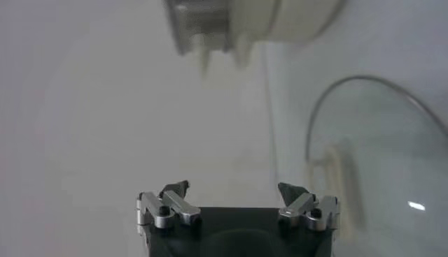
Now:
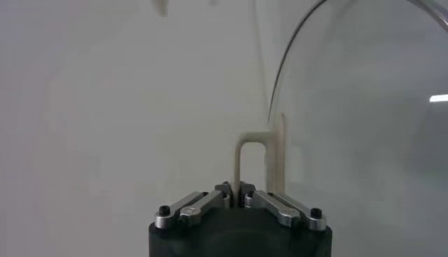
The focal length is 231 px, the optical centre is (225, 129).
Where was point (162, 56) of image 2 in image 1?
[178, 95]
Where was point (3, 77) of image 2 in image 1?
[45, 111]
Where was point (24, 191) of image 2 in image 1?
[54, 209]
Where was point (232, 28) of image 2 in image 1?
[237, 73]
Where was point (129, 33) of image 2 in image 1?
[152, 75]
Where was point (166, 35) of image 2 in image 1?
[182, 77]
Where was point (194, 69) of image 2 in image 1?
[205, 106]
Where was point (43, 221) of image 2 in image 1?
[69, 237]
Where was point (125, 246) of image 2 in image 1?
out of view
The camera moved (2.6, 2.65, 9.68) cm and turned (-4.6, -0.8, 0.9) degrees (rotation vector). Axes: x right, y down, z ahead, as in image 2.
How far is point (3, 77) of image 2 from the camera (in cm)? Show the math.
In image 1: (45, 111)
Lens distortion: small
With the camera's turn undone = (45, 111) rotated by (4.6, 0.8, -0.9) degrees = (48, 95)
Shift in x = 48 - 3 = 45 px
Pixels from centre = 48 - 225 = -177 px
Depth = (focal length × move right - pixels from centre × move ahead) / shift = (231 × 2.6 - (-177) × 9.68) / 45 = (600.6 - (-1713.36)) / 45 = 2313.96 / 45 = 51.4 cm
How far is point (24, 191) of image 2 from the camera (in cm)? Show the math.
In image 1: (54, 209)
Lens distortion: small
With the camera's turn undone = (54, 209) rotated by (4.6, 0.8, -0.9) degrees = (64, 191)
Shift in x = 64 - 24 = 40 px
Pixels from centre = 64 - 225 = -161 px
Depth = (focal length × move right - pixels from centre × move ahead) / shift = (231 × 2.6 - (-161) × 9.68) / 40 = (600.6 - (-1558.48)) / 40 = 2159.08 / 40 = 54.0 cm
